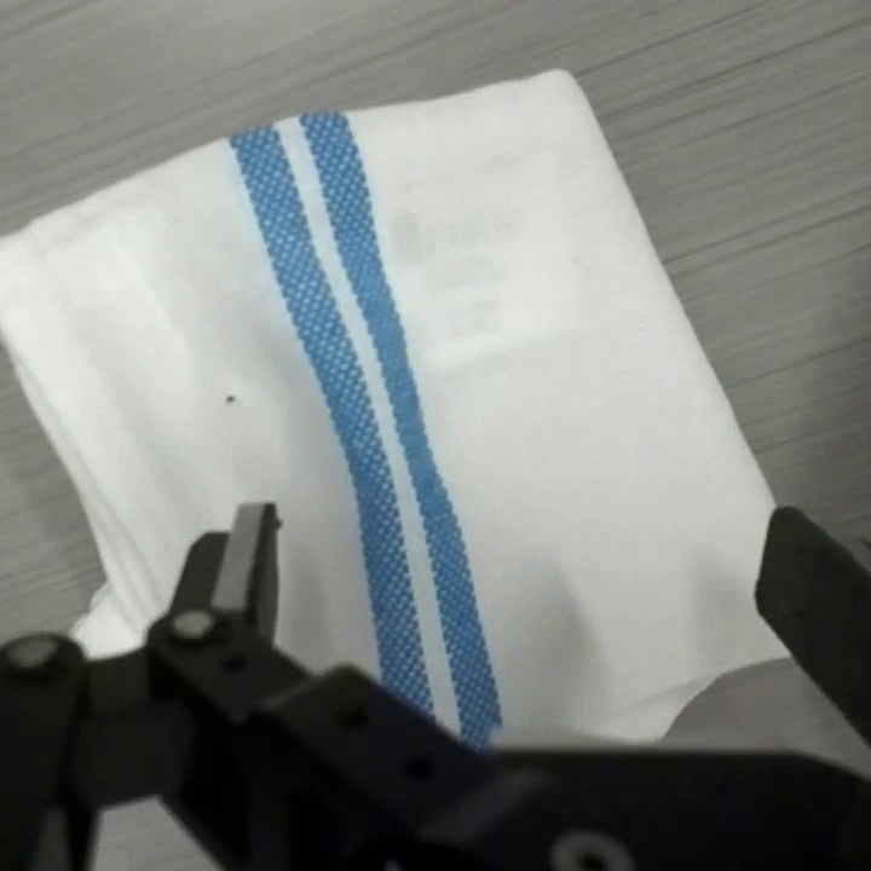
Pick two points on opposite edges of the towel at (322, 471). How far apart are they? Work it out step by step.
Physical span ~ 14.9 cm
Endpoints: (97, 540), (704, 357)
Span in pixels = sqrt((704 - 97)**2 + (540 - 357)**2) = 634 px
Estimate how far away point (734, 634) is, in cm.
20.6
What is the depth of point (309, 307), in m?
0.18
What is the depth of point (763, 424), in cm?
22.9
